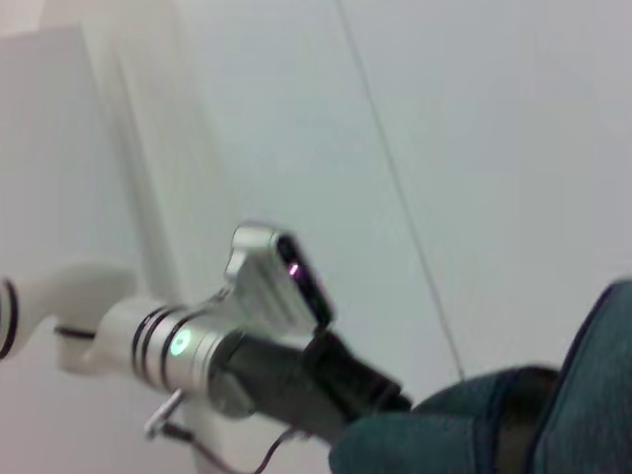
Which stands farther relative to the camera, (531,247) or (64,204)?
(64,204)

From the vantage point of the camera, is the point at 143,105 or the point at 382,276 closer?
the point at 382,276

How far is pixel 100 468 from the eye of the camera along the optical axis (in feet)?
4.231

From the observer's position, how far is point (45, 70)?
1379mm

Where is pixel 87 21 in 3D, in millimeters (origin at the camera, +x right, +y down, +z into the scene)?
(-468, -441, 1428)

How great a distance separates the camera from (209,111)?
3.513 feet

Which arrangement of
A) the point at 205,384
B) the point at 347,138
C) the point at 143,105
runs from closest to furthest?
the point at 205,384 < the point at 347,138 < the point at 143,105

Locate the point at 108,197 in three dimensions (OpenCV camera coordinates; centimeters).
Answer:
(-40.7, -7.7, 137.2)

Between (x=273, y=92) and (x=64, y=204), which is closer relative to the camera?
(x=273, y=92)

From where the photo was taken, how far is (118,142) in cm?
139.3

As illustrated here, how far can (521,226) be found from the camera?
2.027 ft

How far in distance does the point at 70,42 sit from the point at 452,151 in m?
1.008

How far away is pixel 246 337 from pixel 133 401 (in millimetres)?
986

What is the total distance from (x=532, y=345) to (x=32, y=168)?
3.442 feet

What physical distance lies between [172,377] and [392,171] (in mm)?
389

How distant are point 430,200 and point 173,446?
852 mm

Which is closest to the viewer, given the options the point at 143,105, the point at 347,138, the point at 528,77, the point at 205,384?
the point at 205,384

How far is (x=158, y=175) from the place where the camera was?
1.289 m

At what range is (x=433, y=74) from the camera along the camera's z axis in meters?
0.670

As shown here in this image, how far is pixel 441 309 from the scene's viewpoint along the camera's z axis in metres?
0.733

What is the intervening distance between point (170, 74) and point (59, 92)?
0.344 metres

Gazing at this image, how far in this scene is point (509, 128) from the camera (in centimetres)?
60.8

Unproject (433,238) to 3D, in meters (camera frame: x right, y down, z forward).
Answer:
(0.120, 0.001, 0.719)
